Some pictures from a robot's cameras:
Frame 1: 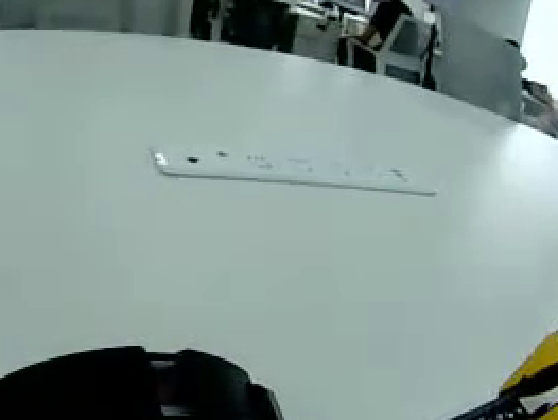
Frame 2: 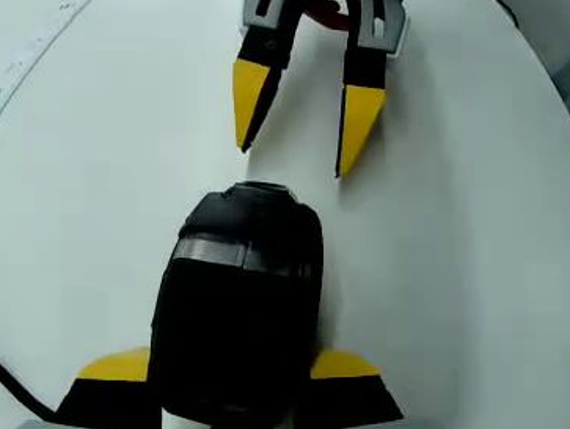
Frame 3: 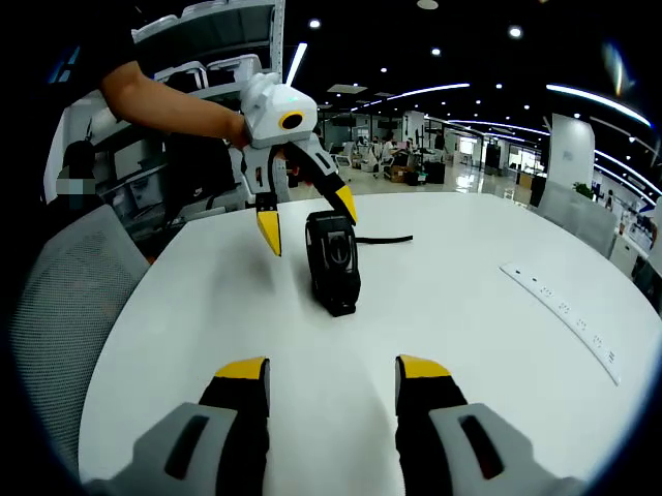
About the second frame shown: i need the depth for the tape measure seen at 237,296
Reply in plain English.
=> In camera coordinates, the tape measure seen at 237,296 has a depth of 7.7 cm.
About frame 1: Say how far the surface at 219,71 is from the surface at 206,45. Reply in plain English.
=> distance from the surface at 219,71 to the surface at 206,45 is roughly 21.9 cm
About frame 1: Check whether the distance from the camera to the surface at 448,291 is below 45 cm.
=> Yes.
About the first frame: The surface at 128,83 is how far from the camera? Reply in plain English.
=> Seen from the camera, the surface at 128,83 lies at a depth of 51.2 cm.
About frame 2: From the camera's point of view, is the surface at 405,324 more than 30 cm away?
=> No.
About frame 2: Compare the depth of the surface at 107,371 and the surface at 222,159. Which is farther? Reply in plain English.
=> Looking at the surface at 107,371 and the surface at 222,159, the one further back is the surface at 222,159.
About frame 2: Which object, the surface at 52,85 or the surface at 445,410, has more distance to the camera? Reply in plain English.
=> Comparing how far the surface at 52,85 and the surface at 445,410 are from the camera, the farther is the surface at 52,85.
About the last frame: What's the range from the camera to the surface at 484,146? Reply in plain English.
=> The estimated depth of the surface at 484,146 from the camera is 447.9 cm.
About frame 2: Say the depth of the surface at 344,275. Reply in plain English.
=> The distance between the lens and the surface at 344,275 is 17.1 cm.
